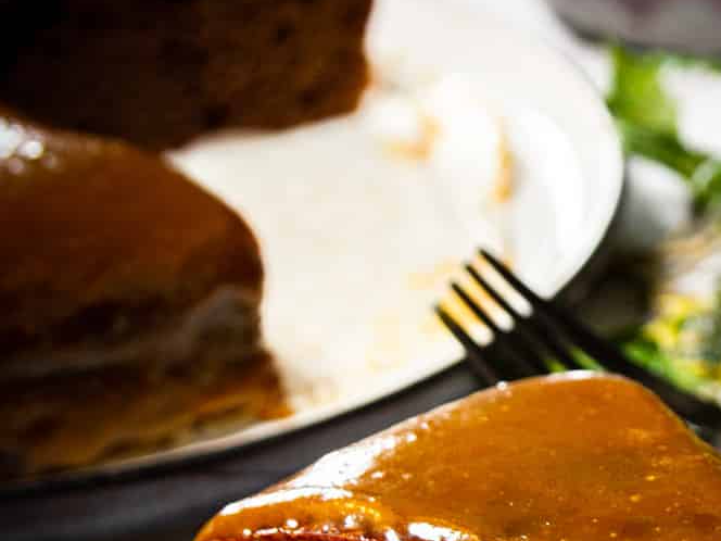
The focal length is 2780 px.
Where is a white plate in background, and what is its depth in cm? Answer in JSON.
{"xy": [407, 208], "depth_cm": 60.3}
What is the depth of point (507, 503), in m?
0.423
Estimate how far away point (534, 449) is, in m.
0.435
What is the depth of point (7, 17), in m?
0.642
